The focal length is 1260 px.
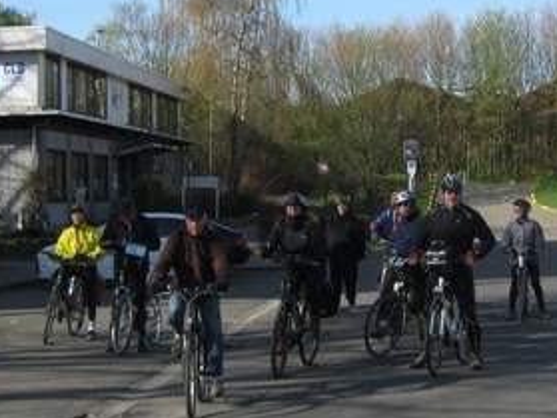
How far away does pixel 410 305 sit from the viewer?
510 inches

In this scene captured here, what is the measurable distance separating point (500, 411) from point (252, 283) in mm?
16123

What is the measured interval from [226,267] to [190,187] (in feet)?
107

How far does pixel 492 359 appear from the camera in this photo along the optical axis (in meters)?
13.0

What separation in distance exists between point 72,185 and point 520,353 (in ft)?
105

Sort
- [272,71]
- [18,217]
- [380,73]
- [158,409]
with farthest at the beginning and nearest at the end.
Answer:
[380,73] → [272,71] → [18,217] → [158,409]

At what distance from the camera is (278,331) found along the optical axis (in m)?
11.8

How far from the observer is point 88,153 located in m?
46.1

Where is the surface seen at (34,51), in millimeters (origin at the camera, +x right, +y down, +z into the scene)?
(-7642, -4975, 40343)

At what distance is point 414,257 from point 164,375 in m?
2.77

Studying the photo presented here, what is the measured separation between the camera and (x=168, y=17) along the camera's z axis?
173 feet

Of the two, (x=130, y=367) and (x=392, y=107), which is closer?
(x=130, y=367)

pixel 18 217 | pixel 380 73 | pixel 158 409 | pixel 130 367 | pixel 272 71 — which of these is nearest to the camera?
pixel 158 409

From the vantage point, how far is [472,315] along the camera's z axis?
475 inches

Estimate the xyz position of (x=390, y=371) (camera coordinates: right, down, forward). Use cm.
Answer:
(109, 157, 1230)

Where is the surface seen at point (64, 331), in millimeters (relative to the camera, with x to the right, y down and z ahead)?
(-2773, 1583, 16839)

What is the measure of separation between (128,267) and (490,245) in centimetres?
437

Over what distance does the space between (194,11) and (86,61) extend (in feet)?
25.6

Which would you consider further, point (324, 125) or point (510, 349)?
point (324, 125)

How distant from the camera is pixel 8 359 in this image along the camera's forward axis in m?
14.0

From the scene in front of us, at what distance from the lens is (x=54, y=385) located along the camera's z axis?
476 inches

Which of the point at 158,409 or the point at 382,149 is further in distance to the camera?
the point at 382,149

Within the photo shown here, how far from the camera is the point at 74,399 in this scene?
11.3 m
